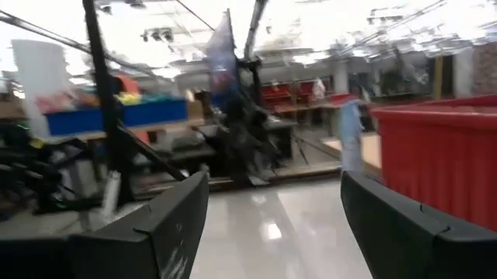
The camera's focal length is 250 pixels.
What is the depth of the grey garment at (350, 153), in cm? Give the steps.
Actual size ≈ 5.3 cm
Edge pixels: (342, 154), (361, 153)
Size in the image = √((361 − 342)² + (154 − 153)²) = 19 px
Depth = focal length × actual size / size in the image = 250 × 5.3 / 19 = 69.7 cm
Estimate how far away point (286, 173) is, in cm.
86.5
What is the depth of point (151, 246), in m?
0.063
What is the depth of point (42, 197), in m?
0.740
